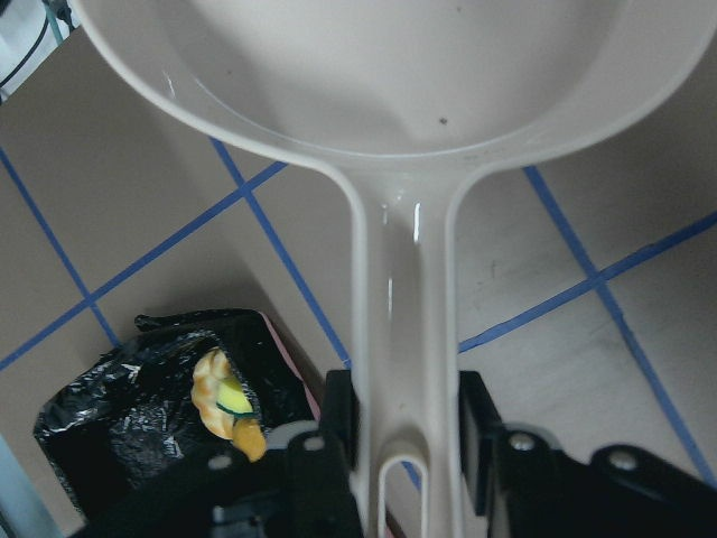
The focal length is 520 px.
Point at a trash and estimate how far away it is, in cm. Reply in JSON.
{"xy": [126, 419], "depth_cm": 52.1}
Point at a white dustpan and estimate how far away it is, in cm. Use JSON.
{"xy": [407, 100], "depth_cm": 20.9}
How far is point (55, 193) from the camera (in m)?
0.550
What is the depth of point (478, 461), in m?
0.121
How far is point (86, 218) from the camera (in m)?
0.544
